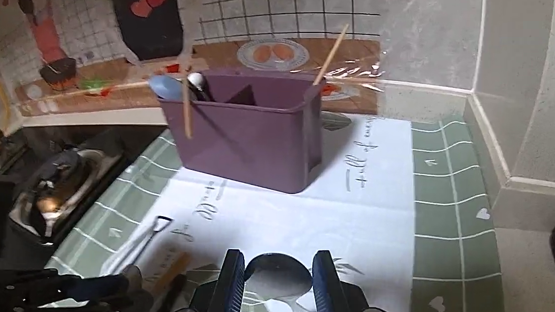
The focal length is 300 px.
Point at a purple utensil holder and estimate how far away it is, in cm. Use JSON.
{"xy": [259, 130], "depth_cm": 29.7}
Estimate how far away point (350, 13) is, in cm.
36.3
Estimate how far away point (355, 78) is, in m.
0.419
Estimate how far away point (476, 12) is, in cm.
29.3
